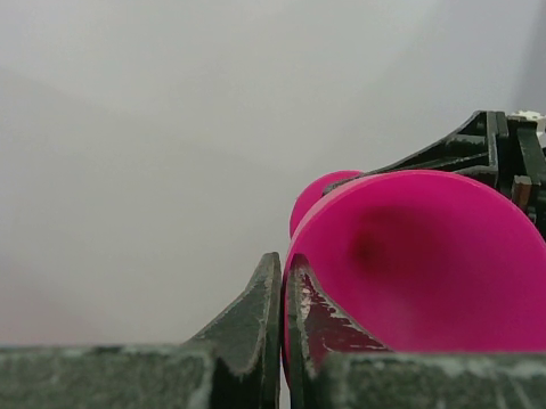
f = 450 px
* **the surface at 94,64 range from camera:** 0.48 m.
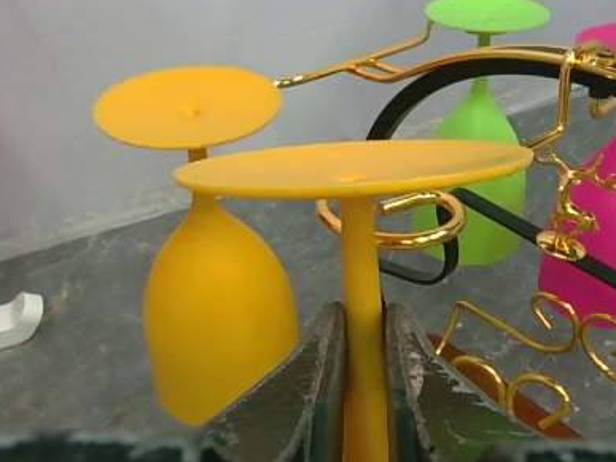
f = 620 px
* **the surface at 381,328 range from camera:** 0.13 m.
